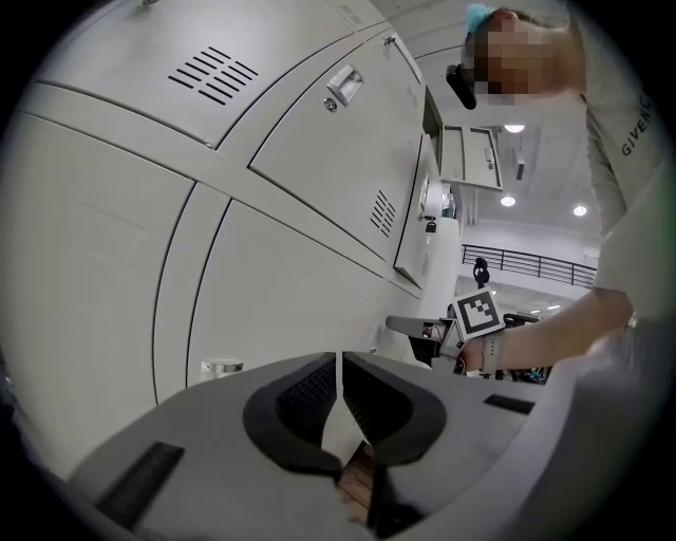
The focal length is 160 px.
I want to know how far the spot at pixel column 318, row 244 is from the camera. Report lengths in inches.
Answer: 7.1 in.
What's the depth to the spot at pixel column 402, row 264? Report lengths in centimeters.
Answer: 31.4 cm.
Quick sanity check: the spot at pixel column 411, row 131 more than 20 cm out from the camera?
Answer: Yes.
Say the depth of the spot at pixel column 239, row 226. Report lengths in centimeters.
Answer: 11.9 cm.
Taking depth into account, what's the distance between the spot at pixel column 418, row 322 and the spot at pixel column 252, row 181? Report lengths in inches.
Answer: 11.7 in.
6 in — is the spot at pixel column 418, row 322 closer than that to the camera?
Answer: No.
